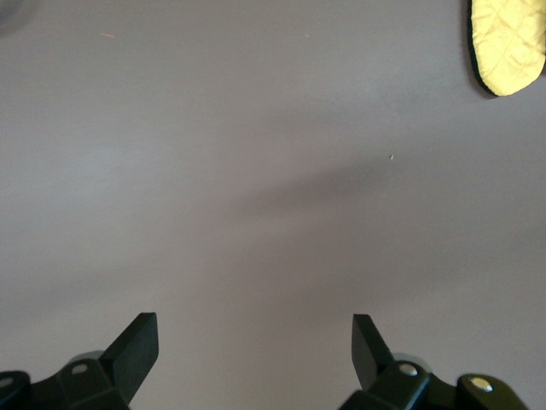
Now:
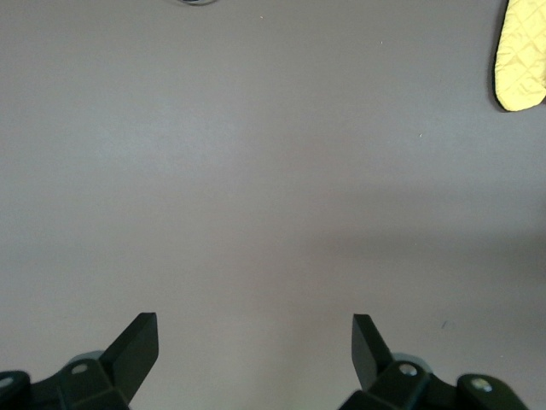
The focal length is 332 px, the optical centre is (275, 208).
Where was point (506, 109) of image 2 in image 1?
[497, 95]
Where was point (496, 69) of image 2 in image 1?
[476, 42]
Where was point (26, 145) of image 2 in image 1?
out of view
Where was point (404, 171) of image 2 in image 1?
[382, 211]
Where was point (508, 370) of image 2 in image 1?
out of view
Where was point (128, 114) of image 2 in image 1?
out of view
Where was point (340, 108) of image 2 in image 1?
[271, 148]
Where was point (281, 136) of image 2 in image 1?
[195, 212]
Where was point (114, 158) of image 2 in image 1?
out of view
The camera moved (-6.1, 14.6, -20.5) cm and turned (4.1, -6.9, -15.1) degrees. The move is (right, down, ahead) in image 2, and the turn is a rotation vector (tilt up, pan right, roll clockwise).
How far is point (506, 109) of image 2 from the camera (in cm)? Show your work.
Same point in image 1: (497, 95)
Lens distortion: small
Corrected for the turn = (497, 95) rotated by (-4.1, 6.9, 15.1) degrees = (577, 183)
Parallax in y = 183 − 109 = 74 px
Pixels from centre = 183 − 208 = -25 px
Depth = (focal length × move down − pixels from centre × move ahead) / parallax = (332 × 14.6 − (-25) × (-20.5)) / 74 = (4847.2 − 512.5) / 74 = 4334.7 / 74 = 58.6 cm
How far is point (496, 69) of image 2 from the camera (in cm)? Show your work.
Same point in image 1: (476, 42)
Lens distortion: small
Corrected for the turn = (476, 42) rotated by (-4.1, 6.9, 15.1) degrees = (565, 123)
Parallax in x = 565 − 496 = 69 px
Pixels from centre = 565 − 275 = 290 px
Depth = (focal length × move right − pixels from centre × move ahead) / parallax = (332 × (-6.1) − 290 × (-20.5)) / 69 = (-2025.2 − (-5945)) / 69 = 3919.8 / 69 = 56.8 cm
